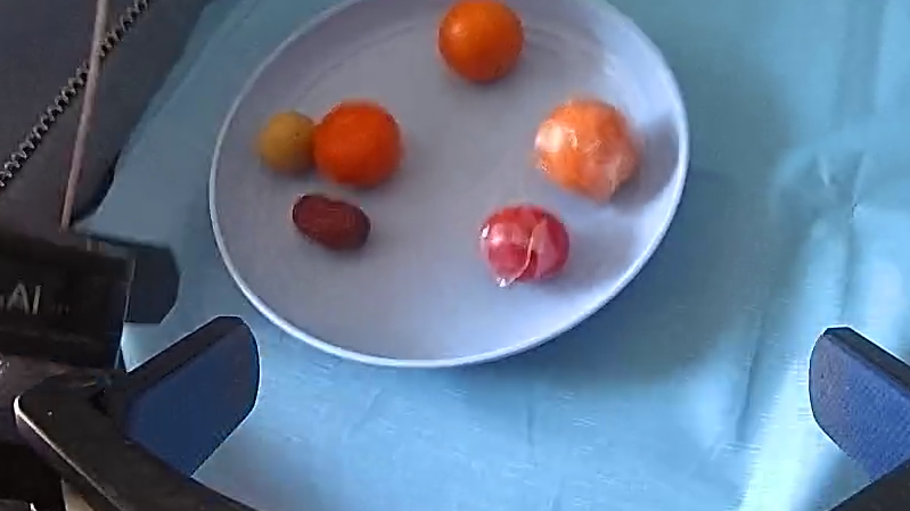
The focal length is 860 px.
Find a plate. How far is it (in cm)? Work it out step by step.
Location: (412, 299)
Edge pixels: (221, 254), (677, 86)
Apparent span = √((677 − 221)² + (254 − 86)²) = 486 px
Actual span ≈ 20.0 cm
Depth = focal length × actual span / apparent span = 860 × 20.0 / 486 = 35.4 cm
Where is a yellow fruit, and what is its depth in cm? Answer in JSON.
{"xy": [286, 140], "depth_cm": 36.0}
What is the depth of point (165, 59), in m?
0.410
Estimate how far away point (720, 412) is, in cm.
29.3
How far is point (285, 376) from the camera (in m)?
0.319
